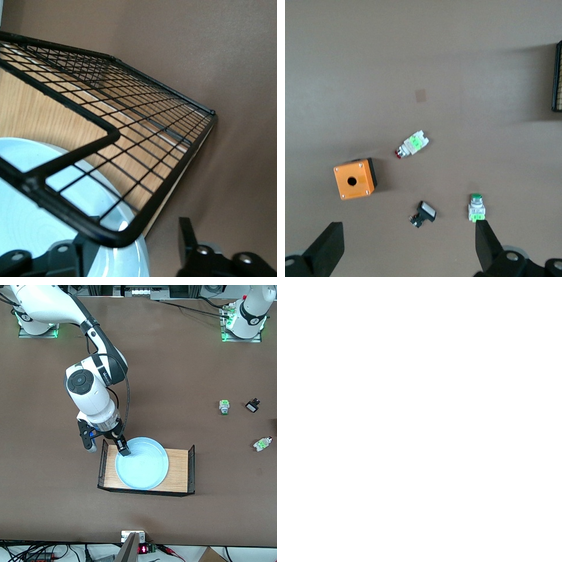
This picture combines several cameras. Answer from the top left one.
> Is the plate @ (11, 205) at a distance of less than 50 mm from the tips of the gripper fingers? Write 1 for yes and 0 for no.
0
